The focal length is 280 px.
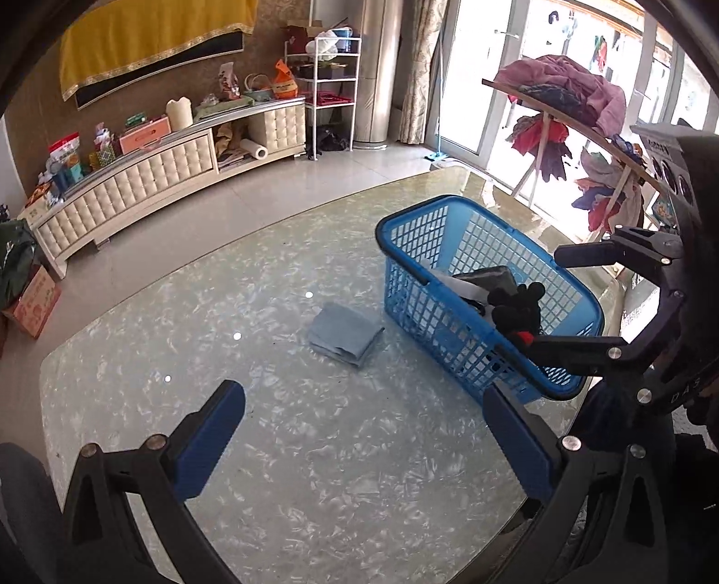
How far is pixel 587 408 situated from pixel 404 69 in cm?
221.2

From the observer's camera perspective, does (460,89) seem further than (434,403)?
Yes

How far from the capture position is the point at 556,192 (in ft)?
4.767

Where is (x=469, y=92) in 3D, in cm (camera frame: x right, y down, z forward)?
(78.7, -145.2, 154.4)

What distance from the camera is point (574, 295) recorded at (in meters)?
0.276

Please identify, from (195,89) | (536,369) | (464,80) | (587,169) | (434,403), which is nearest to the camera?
(536,369)

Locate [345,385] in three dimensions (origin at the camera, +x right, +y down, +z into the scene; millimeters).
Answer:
(-16, 107, 310)

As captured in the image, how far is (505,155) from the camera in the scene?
1612 mm

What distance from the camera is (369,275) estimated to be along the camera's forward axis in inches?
16.78

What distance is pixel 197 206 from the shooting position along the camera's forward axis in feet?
4.120

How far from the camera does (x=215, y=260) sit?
42.5 centimetres

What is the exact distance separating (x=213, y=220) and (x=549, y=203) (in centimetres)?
203.7

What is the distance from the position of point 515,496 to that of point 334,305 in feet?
1.110

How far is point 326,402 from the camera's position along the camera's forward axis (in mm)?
295

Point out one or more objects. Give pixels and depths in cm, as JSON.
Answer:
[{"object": "clothes rack", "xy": [546, 108], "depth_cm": 48.7}, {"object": "marble table", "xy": [219, 313], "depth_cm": 36.0}, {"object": "blue plastic basket", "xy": [413, 230], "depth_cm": 33.7}, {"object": "folded light-blue cloth", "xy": [345, 334], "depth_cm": 34.1}]

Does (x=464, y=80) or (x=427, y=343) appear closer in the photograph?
(x=427, y=343)

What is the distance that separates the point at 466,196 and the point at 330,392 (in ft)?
1.835

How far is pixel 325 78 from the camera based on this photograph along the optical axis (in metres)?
1.267
